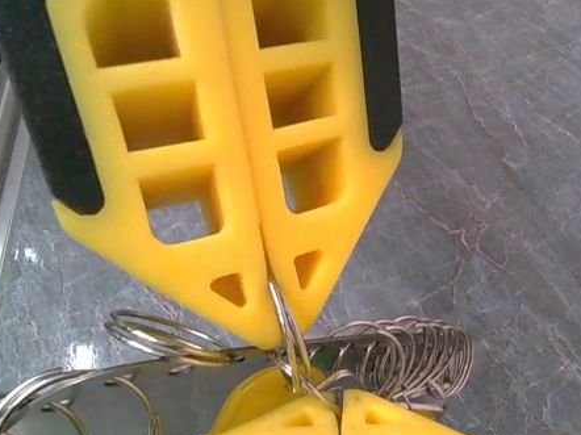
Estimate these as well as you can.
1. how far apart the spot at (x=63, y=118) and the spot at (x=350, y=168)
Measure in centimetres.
Close to 4.1cm.
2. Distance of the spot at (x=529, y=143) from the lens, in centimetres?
It's 32.0cm away.
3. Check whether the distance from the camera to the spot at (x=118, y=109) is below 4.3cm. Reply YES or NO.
NO
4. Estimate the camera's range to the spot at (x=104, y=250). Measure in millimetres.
Estimated at 73mm.
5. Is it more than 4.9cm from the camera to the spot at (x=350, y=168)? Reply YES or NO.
YES
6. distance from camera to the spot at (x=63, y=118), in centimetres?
Maybe 6.7cm.
